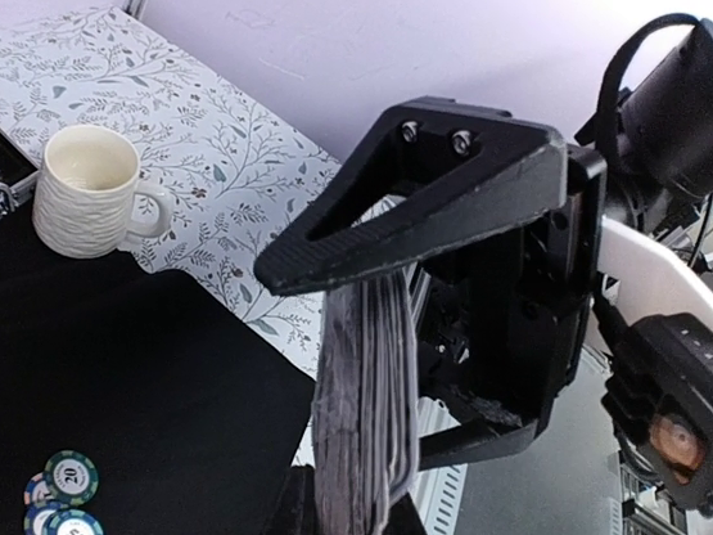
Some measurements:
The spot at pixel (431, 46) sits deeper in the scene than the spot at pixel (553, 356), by 48 centimeters.
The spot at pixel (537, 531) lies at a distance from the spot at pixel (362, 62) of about 73 centimeters.
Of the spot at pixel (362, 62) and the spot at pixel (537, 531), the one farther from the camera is the spot at pixel (362, 62).
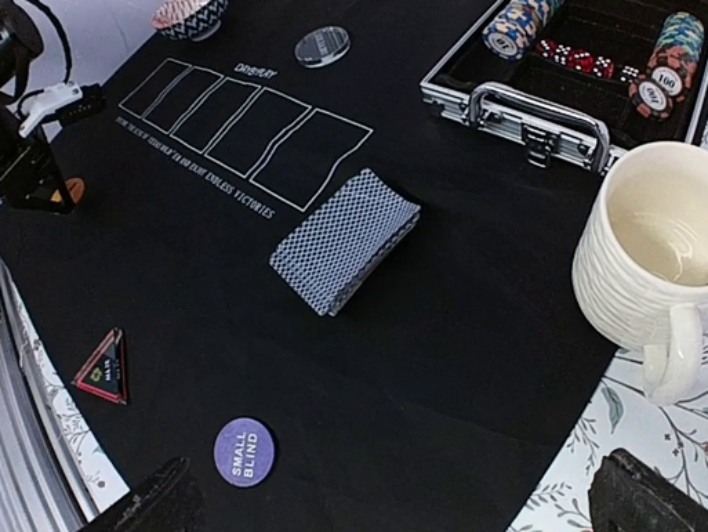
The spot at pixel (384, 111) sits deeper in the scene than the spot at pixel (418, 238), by 7 centimeters.
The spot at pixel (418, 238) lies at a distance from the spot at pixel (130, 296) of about 26 centimeters.
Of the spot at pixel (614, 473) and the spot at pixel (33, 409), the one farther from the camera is the spot at pixel (33, 409).
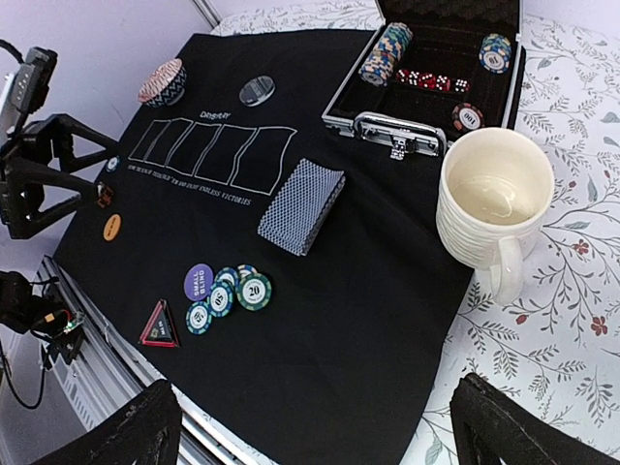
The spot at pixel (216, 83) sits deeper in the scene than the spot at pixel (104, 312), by 13 centimeters.
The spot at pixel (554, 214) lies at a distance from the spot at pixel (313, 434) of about 31 centimeters.
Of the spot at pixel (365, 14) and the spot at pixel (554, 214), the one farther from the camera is the spot at pixel (365, 14).
